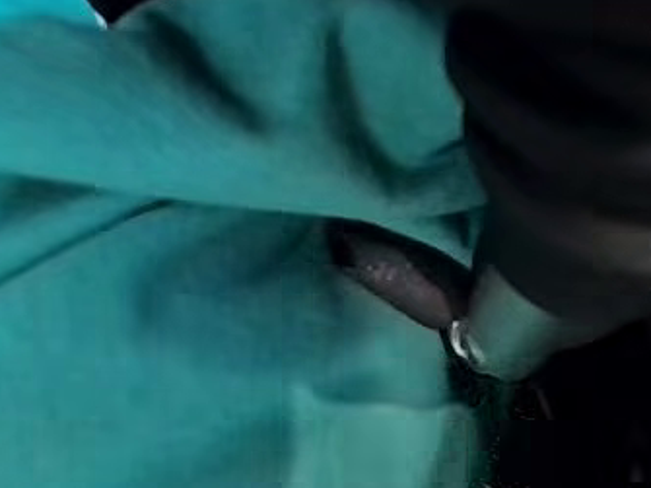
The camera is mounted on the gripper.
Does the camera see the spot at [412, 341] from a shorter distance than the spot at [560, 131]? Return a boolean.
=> False
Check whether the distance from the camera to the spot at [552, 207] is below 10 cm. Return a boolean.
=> True
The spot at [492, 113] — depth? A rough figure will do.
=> ~7 cm
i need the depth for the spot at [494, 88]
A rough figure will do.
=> ~7 cm
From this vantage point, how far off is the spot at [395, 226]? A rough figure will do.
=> ~8 cm
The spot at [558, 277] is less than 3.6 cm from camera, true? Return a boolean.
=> False
